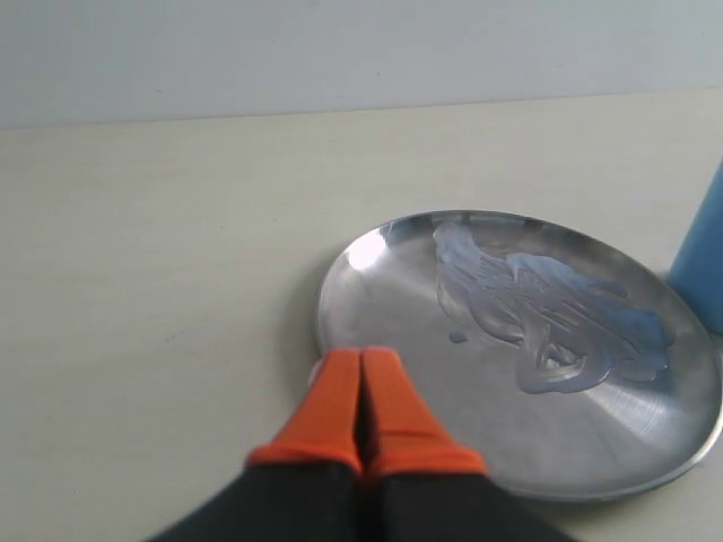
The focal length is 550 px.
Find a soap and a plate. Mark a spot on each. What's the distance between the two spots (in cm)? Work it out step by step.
Soap: pixel (542, 311), depth ≈ 39.2 cm
Plate: pixel (610, 442), depth ≈ 30.6 cm
Difference across the image ≈ 6.2 cm
Depth difference = 39.2 - 30.6 = 8.6 cm
Distance = √(difference across the image² + depth difference²) = √(6.2² + 8.6²) = 10.6 cm
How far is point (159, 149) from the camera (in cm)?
57.6
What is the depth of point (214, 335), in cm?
36.1
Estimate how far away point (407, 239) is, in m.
0.445
